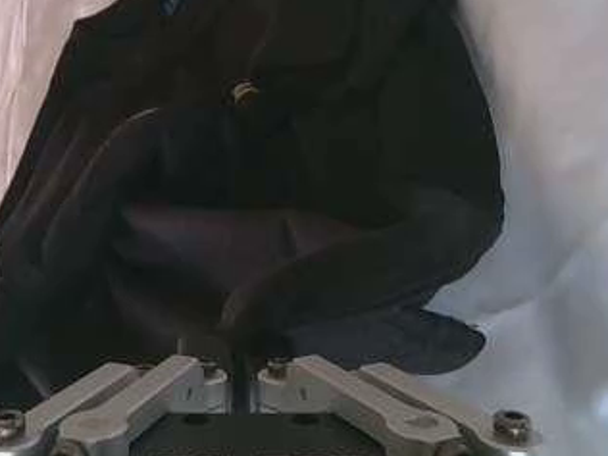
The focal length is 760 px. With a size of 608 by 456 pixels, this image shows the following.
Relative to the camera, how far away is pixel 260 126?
0.395 m

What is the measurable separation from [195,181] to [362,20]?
120 millimetres

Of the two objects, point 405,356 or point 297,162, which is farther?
point 297,162

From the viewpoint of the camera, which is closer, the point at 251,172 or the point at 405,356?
the point at 405,356

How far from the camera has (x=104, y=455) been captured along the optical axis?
0.415 ft

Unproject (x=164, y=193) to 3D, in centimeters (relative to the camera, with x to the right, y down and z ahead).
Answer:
(-7.5, -1.9, 39.9)

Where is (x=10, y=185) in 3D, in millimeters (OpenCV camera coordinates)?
(-234, -33, 576)

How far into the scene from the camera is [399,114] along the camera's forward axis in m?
0.321

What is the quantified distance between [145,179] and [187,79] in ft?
0.420

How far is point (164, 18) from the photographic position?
1.827 ft

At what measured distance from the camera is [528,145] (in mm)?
302

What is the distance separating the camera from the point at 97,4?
0.675 meters

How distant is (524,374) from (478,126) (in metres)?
0.095

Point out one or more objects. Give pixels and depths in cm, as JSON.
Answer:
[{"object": "cloth", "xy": [243, 141], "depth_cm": 39.9}]

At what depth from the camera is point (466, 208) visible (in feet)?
0.925

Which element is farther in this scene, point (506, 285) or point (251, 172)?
point (251, 172)

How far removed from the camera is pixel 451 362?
290 mm

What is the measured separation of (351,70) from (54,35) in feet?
1.557
